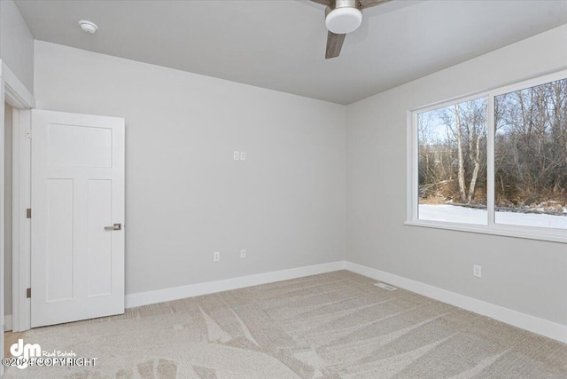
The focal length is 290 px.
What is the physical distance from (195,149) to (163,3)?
5.43 ft

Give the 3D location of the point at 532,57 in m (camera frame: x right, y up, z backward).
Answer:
(2.30, 1.22, -2.70)

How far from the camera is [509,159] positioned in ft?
9.73

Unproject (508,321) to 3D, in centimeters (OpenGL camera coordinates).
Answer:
(218, -128, -283)

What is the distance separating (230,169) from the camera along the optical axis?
3.86m

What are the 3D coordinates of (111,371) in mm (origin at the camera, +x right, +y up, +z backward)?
(-1214, -1280, -2051)

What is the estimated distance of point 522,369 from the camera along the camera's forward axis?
211 cm

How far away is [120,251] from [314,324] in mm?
2089

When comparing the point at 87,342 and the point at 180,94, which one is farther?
the point at 180,94

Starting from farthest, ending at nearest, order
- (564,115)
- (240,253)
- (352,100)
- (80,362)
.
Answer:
(352,100)
(240,253)
(564,115)
(80,362)

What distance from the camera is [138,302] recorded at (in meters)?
3.24

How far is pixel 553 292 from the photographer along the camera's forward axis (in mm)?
2568

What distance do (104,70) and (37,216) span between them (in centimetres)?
162

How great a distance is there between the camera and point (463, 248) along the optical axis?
323 centimetres

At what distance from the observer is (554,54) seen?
2.56m

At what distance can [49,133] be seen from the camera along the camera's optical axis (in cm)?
275

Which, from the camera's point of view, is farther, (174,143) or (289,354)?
(174,143)

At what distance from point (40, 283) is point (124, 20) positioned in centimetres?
249

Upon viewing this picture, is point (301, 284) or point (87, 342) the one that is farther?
point (301, 284)

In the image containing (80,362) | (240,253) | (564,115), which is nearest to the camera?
(80,362)

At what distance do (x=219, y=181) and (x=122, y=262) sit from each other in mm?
1419

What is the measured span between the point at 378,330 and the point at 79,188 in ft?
10.4

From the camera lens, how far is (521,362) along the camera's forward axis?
2195 millimetres
